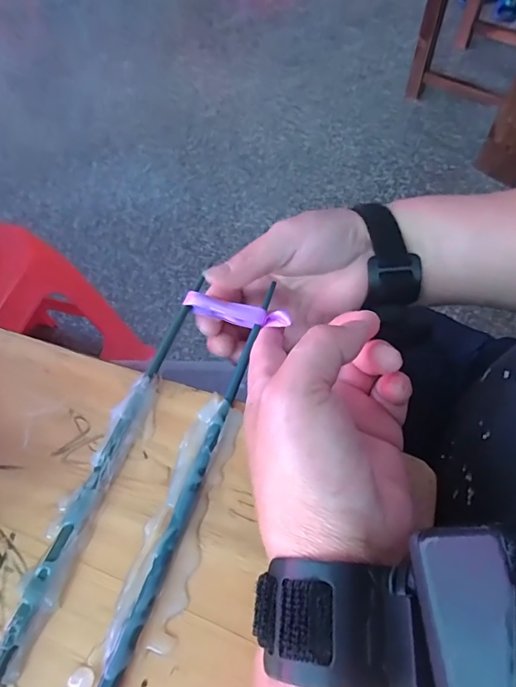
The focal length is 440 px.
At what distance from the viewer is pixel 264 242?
0.261 meters

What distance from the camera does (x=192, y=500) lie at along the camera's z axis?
218 millimetres

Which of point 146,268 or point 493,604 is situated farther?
point 146,268

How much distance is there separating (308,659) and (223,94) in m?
1.721

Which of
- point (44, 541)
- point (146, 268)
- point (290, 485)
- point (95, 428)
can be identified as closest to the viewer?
point (290, 485)

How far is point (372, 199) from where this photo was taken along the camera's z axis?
4.214 feet

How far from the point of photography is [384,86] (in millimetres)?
1503

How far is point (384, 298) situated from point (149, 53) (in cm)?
195.9

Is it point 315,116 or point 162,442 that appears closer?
point 162,442

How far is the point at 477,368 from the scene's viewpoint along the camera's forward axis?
42.7 cm

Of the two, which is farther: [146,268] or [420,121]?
[420,121]

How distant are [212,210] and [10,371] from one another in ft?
3.626

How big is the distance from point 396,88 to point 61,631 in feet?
5.675

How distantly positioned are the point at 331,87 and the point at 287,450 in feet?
5.466

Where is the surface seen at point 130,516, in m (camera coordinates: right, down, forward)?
(-0.064, 0.086, 0.221)

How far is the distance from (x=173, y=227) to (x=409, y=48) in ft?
3.832

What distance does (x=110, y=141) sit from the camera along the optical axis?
144.2cm

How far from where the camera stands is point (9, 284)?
709 mm

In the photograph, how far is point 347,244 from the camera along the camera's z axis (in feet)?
0.894

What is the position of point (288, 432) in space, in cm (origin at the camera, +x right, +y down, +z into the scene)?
(1.1, 3.2, 16.0)

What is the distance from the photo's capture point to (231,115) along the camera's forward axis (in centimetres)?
150.0

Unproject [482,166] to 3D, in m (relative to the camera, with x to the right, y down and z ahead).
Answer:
(0.647, -0.512, 1.279)

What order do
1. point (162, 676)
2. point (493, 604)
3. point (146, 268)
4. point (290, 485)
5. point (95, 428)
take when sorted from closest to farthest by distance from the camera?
point (493, 604), point (290, 485), point (162, 676), point (95, 428), point (146, 268)
